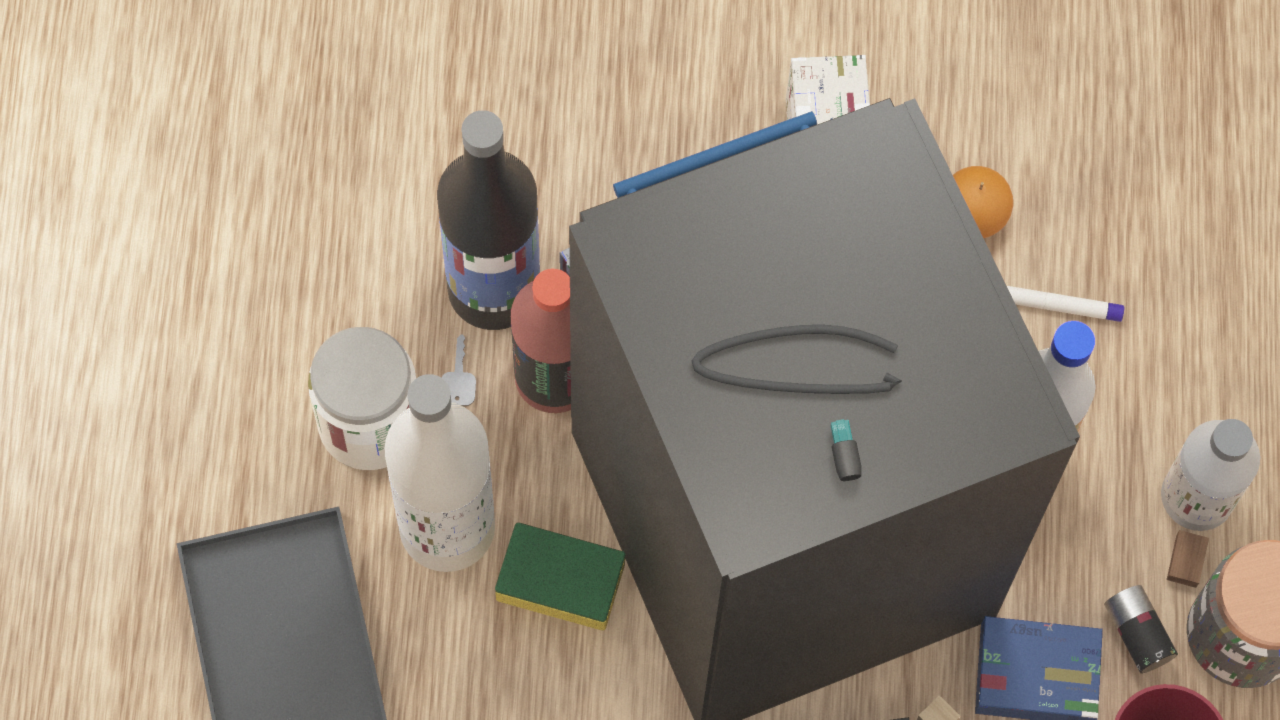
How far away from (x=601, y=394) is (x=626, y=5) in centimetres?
50.2

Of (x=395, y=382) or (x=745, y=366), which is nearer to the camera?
(x=745, y=366)

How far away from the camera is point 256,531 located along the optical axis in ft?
7.773

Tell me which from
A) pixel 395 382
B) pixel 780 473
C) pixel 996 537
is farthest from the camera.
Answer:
pixel 395 382

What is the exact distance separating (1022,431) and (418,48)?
771 millimetres

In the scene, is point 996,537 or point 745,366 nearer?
point 745,366

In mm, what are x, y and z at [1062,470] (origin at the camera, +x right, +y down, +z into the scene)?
(284, 74, 2023)

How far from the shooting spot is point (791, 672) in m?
2.249

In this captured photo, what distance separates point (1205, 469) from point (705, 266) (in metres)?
0.499

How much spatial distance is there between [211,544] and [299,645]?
10.9cm

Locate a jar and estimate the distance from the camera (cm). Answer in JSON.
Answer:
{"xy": [359, 393], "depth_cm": 229.6}

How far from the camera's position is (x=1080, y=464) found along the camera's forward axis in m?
2.409

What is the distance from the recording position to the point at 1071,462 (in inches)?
94.86

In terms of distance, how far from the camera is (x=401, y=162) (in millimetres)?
2493

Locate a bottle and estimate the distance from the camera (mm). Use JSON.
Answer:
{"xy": [487, 225], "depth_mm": 2257}

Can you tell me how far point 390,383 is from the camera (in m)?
2.299

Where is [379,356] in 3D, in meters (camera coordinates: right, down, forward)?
(-0.200, -0.003, 2.307)

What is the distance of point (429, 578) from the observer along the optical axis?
7.762ft

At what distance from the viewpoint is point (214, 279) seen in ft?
8.048
